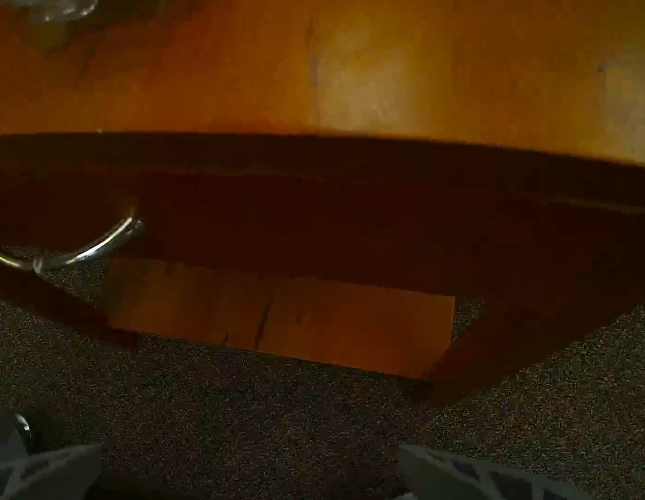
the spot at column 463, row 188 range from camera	137 mm
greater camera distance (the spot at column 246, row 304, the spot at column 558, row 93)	the spot at column 246, row 304
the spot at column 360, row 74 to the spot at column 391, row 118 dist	17 mm
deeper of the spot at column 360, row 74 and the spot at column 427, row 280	the spot at column 427, row 280
